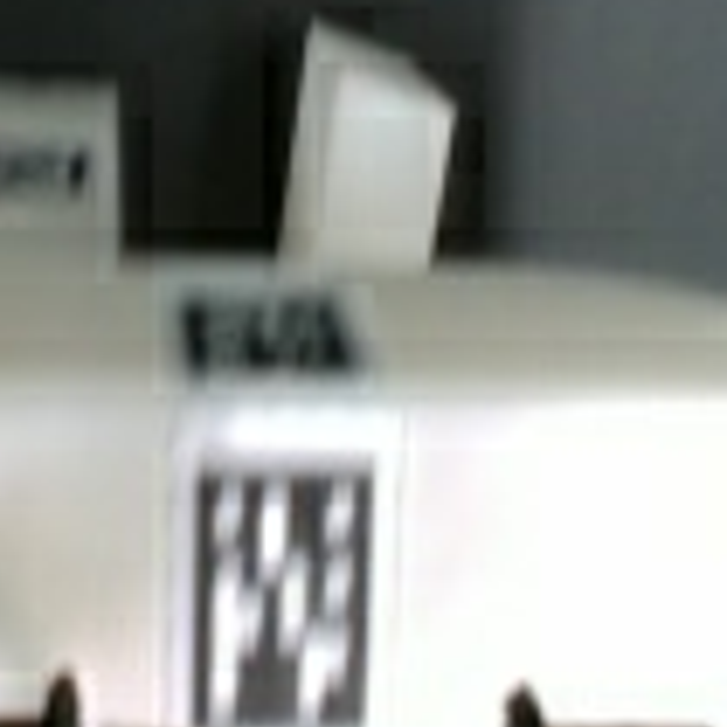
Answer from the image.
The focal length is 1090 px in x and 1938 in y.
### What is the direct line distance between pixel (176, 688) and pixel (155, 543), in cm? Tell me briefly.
It comes to 1.0 cm.

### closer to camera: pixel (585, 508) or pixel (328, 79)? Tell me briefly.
That would be pixel (585, 508).

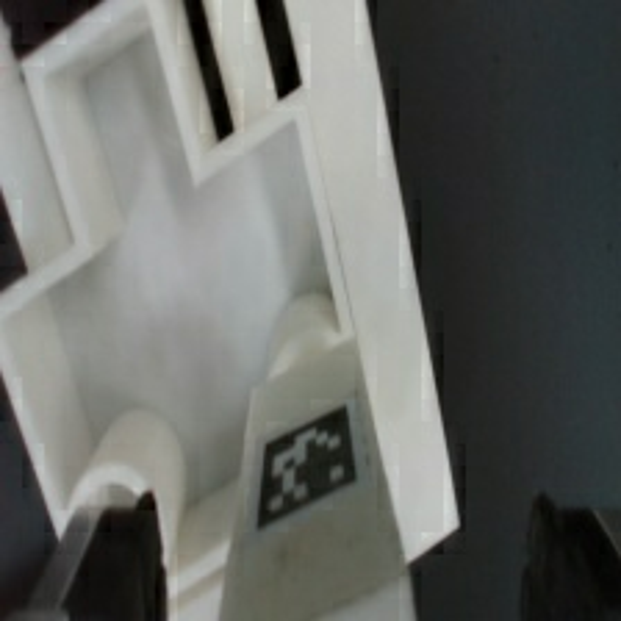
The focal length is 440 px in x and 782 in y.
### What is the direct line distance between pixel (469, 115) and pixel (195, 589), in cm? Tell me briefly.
It comes to 13.2 cm.

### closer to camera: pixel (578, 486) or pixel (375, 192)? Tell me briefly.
That would be pixel (375, 192).

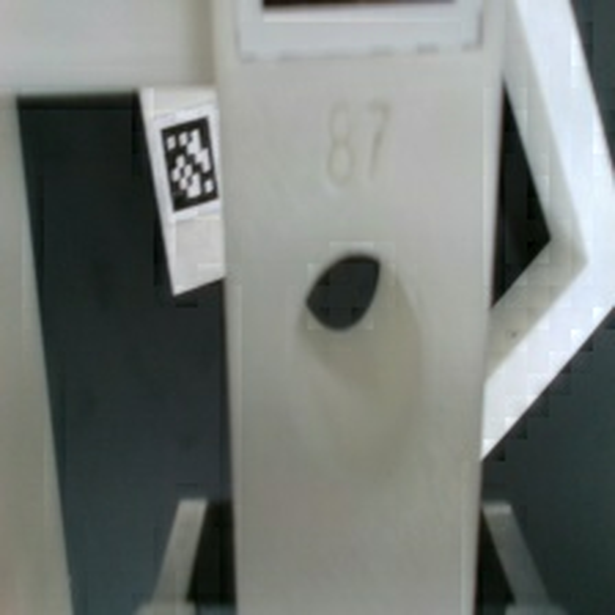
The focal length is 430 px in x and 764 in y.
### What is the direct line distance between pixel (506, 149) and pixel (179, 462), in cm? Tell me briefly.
It comes to 19.8 cm.

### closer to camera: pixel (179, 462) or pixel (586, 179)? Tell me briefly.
That would be pixel (586, 179).

